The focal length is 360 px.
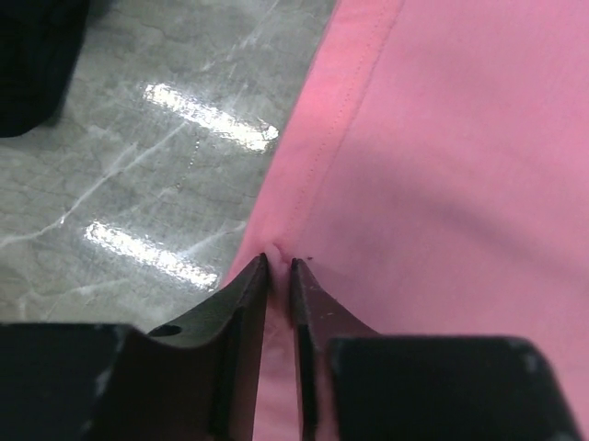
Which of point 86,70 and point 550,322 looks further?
point 550,322

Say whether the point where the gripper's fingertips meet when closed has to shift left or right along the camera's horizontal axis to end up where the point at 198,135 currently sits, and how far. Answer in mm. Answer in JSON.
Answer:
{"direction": "left", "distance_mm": 33}

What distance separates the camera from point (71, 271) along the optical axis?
15.2 cm

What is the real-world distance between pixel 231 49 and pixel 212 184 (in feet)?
0.177

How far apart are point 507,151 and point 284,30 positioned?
0.104 metres

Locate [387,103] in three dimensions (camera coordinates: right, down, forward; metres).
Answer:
(0.038, -0.048, 0.145)

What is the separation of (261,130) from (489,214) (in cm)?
10.2

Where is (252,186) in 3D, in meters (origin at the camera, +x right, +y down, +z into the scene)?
(-0.017, -0.015, 0.150)

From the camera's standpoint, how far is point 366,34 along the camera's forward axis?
0.141 metres

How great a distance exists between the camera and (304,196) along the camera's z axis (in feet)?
0.491

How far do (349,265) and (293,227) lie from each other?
2.9 centimetres

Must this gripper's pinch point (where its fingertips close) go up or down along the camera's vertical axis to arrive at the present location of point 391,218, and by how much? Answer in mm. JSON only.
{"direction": "up", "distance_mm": 20}

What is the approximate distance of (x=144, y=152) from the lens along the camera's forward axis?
146 millimetres

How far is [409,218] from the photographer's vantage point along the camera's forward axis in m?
0.152

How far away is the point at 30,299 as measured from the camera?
0.153 metres

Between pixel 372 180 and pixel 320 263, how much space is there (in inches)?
1.61

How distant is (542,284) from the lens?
0.159 meters

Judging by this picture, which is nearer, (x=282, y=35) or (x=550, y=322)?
(x=282, y=35)

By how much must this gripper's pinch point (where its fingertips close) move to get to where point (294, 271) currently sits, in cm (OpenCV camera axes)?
(0.6, 0.0, -2.1)

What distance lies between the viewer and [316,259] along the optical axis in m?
0.153

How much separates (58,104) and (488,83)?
0.567 ft

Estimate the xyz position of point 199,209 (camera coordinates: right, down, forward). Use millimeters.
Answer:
(-39, -6, 150)

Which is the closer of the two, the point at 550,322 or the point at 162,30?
the point at 162,30

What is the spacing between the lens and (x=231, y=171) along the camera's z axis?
0.149 metres

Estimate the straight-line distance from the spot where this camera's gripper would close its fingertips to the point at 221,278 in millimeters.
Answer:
26
